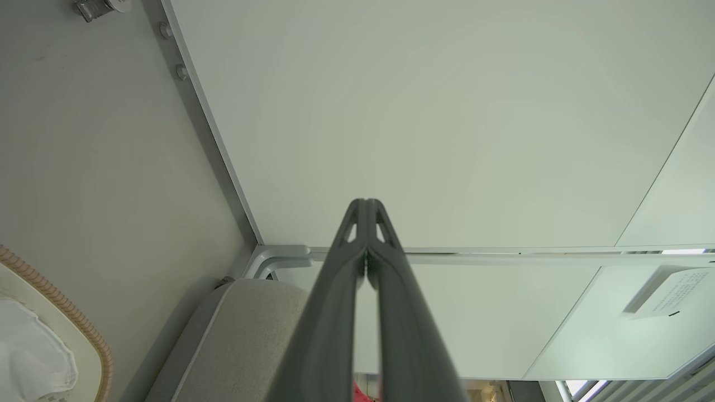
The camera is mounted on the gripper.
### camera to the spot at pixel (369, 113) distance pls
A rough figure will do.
approx. 636 mm

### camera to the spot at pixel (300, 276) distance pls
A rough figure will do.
approx. 1042 mm

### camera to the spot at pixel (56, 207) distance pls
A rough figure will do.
approx. 405 mm

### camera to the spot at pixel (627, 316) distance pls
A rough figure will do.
approx. 997 mm

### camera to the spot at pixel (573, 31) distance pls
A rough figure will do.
approx. 489 mm

